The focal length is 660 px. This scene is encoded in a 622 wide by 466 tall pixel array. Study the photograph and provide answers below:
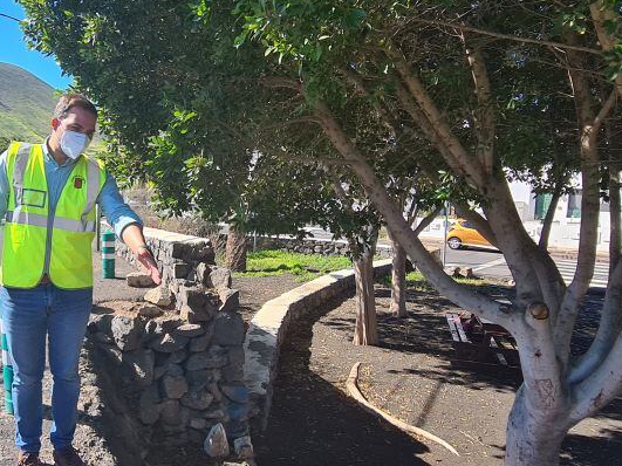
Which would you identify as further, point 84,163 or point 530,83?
point 530,83

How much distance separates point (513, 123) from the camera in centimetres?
527

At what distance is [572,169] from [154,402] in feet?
13.7

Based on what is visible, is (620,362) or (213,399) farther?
(213,399)

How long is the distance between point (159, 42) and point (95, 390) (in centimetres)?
265

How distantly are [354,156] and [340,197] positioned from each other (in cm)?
77

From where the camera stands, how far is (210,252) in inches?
319

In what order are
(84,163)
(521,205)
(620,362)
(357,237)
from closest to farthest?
(84,163) < (620,362) < (357,237) < (521,205)

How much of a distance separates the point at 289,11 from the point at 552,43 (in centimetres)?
146

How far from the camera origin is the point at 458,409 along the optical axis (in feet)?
23.9

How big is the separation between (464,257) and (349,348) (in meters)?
14.7

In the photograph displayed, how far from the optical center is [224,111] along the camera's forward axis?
4.38 m

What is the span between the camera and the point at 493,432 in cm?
675

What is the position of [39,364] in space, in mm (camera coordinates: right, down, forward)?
(-1293, 631, 2959)

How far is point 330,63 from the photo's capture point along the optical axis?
13.0ft

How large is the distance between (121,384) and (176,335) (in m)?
0.58

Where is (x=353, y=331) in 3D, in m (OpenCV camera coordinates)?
(0.59, 1.47, 10.00)

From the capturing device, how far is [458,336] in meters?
8.48

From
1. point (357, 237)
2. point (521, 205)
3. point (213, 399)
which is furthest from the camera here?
point (521, 205)

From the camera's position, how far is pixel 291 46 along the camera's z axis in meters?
3.54

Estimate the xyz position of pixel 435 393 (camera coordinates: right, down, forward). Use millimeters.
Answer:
(1346, 1806, 7694)

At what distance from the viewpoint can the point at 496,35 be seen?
4005 mm
